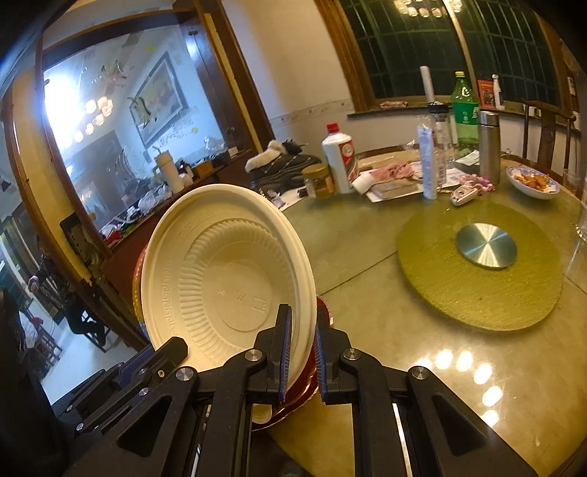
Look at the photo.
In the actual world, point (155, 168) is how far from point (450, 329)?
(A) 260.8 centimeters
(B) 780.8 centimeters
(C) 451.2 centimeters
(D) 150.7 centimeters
D

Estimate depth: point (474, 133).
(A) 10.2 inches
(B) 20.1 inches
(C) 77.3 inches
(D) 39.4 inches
B

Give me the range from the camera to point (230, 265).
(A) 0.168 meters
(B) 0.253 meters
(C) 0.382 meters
A

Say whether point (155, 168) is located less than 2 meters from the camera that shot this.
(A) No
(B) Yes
B

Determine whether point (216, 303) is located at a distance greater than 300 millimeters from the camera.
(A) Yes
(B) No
B

